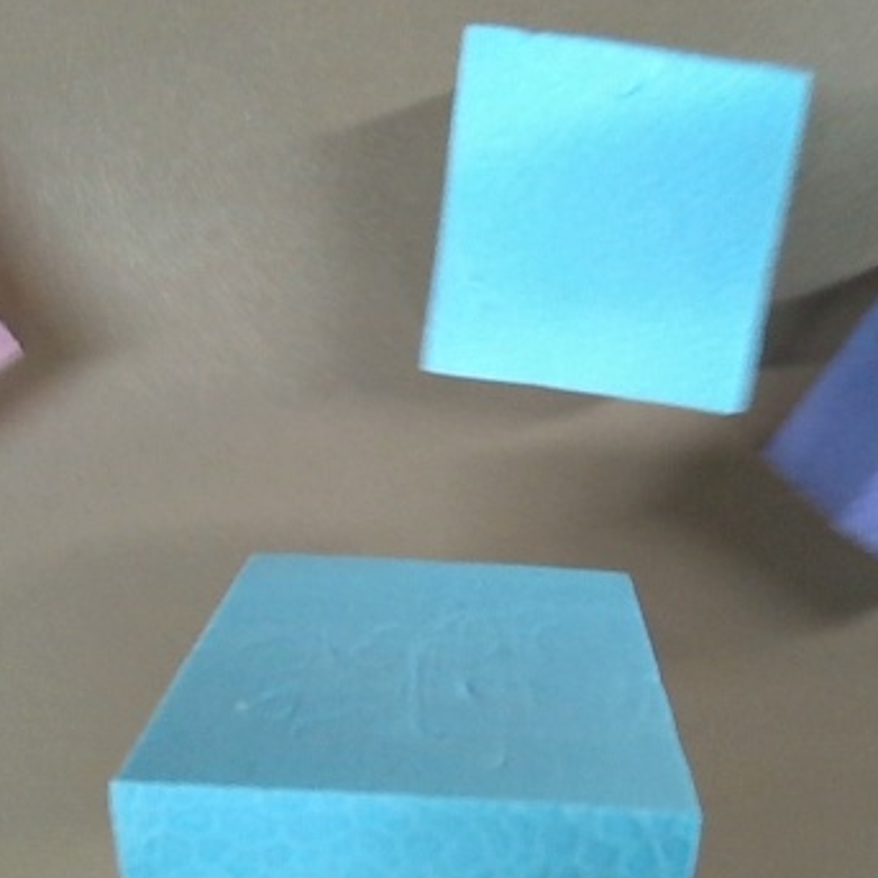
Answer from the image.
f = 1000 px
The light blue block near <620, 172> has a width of 5.9 cm.
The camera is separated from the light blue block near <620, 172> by 17.2 cm.
